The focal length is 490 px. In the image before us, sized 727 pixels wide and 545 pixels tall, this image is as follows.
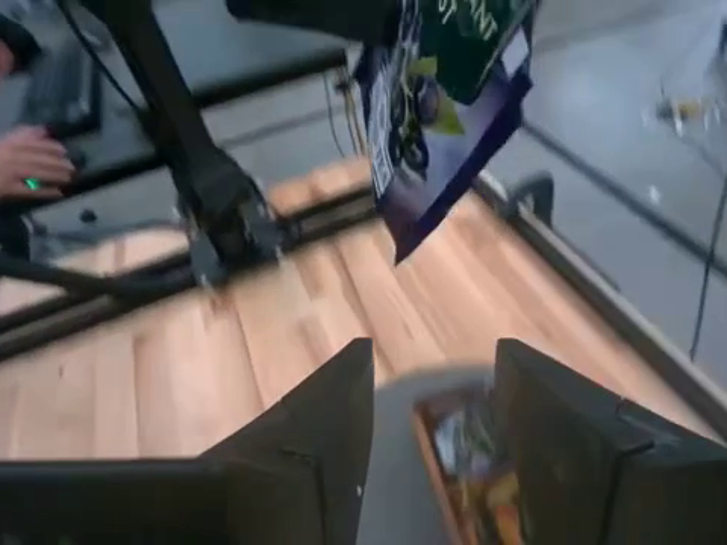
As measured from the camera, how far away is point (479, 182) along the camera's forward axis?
74.2 centimetres

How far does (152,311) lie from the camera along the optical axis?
68.3cm

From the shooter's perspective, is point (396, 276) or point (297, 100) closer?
point (396, 276)

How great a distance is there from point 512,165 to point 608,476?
2316 mm

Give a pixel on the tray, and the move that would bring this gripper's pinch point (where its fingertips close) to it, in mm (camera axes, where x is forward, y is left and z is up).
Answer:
[461,453], offset (318, -70, -140)

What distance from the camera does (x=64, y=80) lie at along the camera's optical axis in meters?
1.084

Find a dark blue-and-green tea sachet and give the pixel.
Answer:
[433, 123]

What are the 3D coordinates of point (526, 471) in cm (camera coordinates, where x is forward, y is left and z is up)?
(8.7, -3.0, -3.6)

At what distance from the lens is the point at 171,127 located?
0.564 meters

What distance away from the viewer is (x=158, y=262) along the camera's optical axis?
72.0cm

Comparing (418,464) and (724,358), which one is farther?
(724,358)

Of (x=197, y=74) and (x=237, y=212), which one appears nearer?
(x=237, y=212)

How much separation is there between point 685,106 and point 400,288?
2440 millimetres

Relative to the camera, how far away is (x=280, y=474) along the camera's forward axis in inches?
1.70

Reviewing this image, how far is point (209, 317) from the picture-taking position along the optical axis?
2.159ft

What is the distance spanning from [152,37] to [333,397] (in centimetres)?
54.9

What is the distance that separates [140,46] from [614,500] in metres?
0.576

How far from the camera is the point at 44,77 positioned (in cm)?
112.4

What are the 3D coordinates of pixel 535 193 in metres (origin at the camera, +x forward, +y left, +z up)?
(0.685, -0.246, 0.113)
